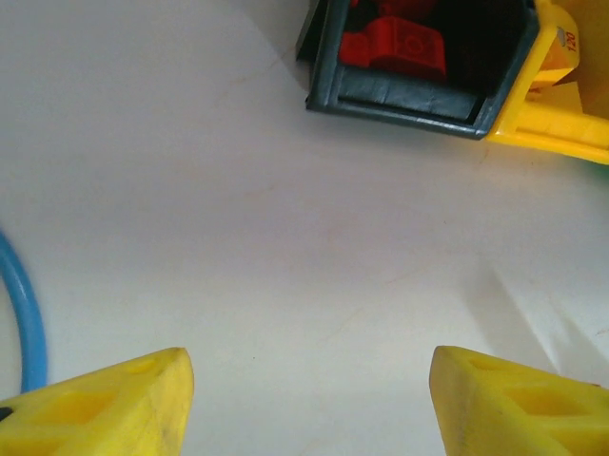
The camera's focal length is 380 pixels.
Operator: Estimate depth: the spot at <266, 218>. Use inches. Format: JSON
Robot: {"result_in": 8.3}
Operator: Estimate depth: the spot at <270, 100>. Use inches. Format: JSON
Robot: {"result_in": 9.2}
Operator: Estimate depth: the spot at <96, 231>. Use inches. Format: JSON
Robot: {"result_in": 7.2}
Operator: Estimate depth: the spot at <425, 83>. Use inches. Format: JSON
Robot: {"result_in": 8.5}
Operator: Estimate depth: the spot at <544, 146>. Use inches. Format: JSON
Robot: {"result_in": 9.9}
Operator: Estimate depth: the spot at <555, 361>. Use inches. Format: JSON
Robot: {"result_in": 9.6}
